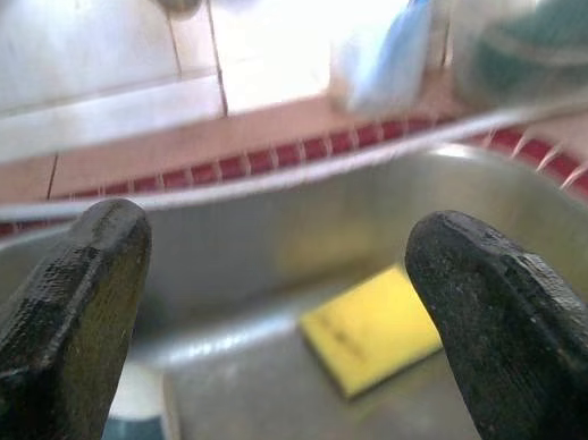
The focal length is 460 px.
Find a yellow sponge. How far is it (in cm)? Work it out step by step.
Pixel: (375, 329)
Opposite edges: (348, 291), (392, 372)
Size in the image = sqrt((392 - 348)^2 + (372 - 291)^2) = 92 px
Real size ≈ 6.6 cm
Depth = focal length * real size / size in the image = 460 * 6.6 / 92 = 33.0 cm
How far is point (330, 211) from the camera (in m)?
0.324
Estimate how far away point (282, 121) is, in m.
0.345
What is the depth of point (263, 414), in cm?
32.7
